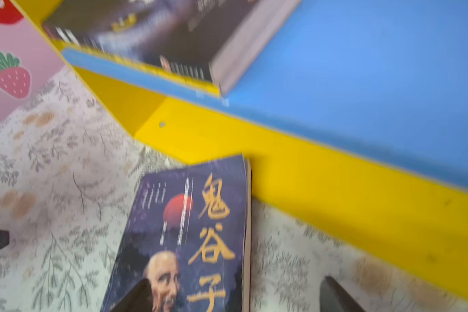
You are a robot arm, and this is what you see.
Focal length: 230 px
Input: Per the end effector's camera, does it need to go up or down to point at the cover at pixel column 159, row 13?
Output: up
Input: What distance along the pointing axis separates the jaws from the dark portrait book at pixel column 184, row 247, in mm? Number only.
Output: 112
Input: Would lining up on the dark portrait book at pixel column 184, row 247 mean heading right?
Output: No
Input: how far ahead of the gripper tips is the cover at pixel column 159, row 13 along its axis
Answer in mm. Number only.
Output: 132
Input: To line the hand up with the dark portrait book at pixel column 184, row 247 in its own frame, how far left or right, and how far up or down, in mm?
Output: left by 51 and down by 93
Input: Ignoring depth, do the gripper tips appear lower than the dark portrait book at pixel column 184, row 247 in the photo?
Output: Yes
